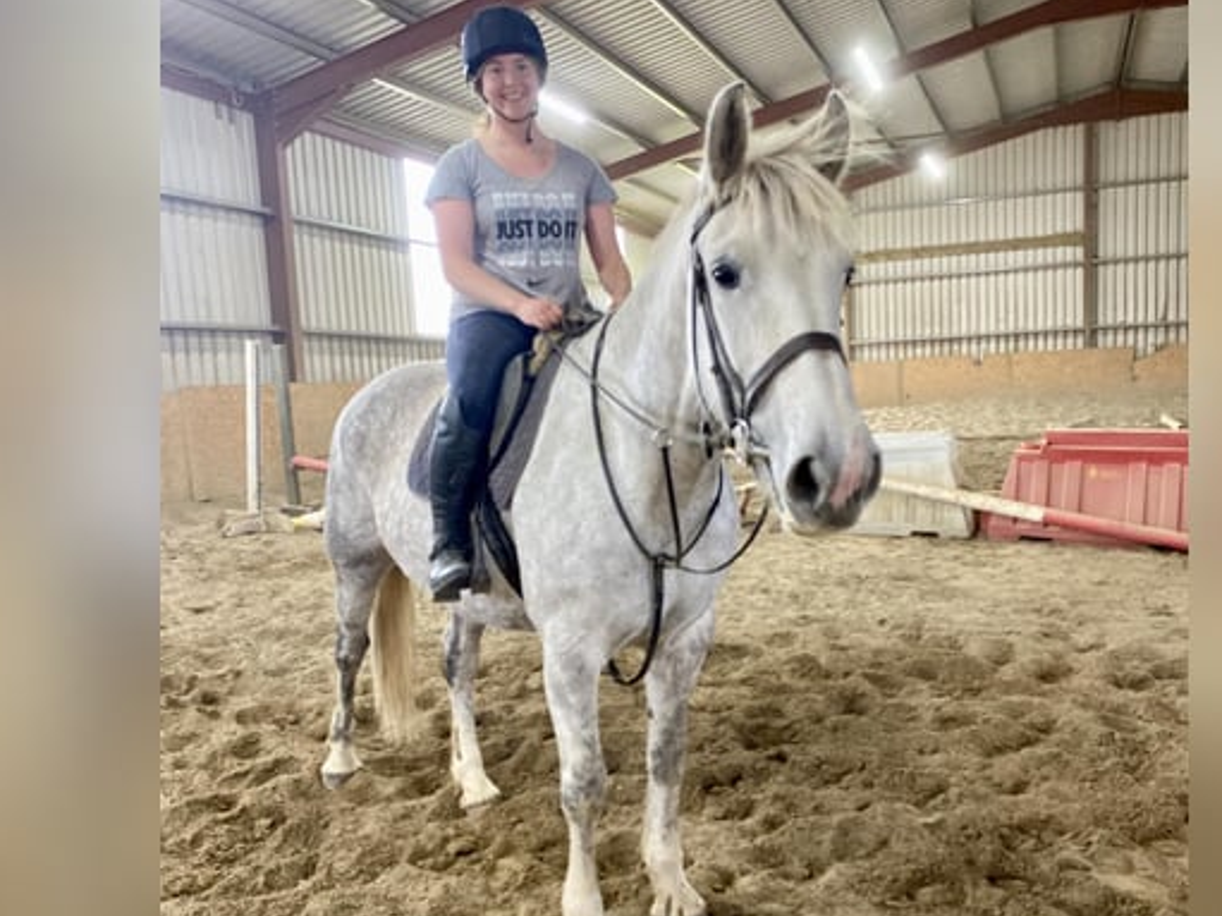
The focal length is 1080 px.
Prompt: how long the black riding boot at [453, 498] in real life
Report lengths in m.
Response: approx. 0.45 m

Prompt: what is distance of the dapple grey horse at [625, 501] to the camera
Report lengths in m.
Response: approx. 2.21 m

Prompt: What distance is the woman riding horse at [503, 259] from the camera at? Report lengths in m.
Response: approx. 2.55 m

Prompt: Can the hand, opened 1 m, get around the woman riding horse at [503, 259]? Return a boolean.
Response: true

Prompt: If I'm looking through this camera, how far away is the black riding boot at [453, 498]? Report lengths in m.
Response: approx. 2.46 m

